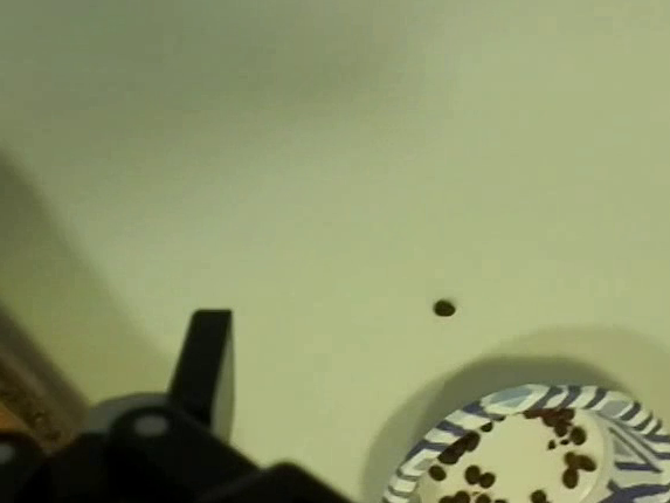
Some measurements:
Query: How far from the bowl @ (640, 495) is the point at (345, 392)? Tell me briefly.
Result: I get 163 millimeters.
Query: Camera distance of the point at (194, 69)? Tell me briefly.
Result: It's 335 millimeters away.
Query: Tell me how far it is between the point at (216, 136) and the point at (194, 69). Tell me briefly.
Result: Just about 29 millimeters.
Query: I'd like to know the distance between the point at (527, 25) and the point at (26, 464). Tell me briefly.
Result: Somewhere around 292 millimeters.
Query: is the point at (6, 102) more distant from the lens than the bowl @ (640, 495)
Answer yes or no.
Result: no
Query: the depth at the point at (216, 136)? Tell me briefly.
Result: Depth: 348 millimeters.
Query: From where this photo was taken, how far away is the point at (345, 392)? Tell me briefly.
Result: That's 418 millimeters.
